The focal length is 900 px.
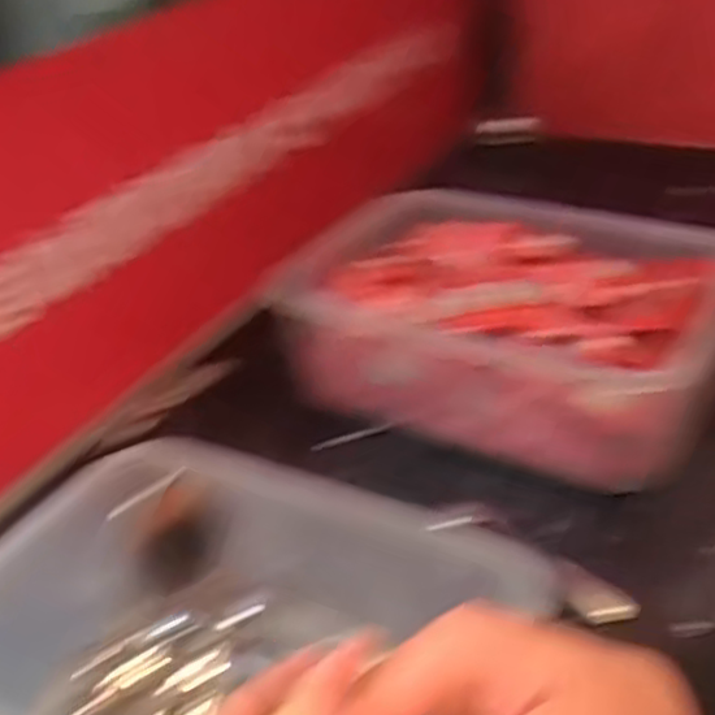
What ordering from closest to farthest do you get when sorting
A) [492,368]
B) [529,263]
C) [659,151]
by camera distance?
[492,368] → [529,263] → [659,151]

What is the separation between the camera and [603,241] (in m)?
0.81

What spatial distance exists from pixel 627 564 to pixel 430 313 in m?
0.26

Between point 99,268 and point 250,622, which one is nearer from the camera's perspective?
point 250,622

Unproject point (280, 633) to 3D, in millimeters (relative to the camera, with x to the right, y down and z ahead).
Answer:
(-51, 182, 592)

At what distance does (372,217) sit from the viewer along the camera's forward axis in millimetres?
883

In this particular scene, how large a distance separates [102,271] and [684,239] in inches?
20.08

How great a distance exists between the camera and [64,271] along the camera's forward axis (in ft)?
2.56

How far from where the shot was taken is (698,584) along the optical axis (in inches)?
23.66

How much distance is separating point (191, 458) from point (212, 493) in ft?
0.13

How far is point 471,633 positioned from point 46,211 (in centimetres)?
162.6

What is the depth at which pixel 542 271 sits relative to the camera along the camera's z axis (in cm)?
78.2

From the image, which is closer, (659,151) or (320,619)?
(320,619)

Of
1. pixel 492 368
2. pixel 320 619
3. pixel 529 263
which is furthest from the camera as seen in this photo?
pixel 529 263

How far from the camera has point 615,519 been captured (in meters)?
0.65

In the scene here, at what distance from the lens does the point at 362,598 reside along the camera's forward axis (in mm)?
584

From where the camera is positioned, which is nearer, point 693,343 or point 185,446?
point 185,446

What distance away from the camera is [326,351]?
741mm

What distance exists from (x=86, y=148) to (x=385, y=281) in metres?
1.04

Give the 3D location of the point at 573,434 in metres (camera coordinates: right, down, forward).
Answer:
(0.163, 0.058, 0.677)

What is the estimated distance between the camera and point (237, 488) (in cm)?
56.0

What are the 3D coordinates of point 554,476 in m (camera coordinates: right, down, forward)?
(0.154, 0.093, 0.703)

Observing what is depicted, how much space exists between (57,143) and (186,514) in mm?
1253
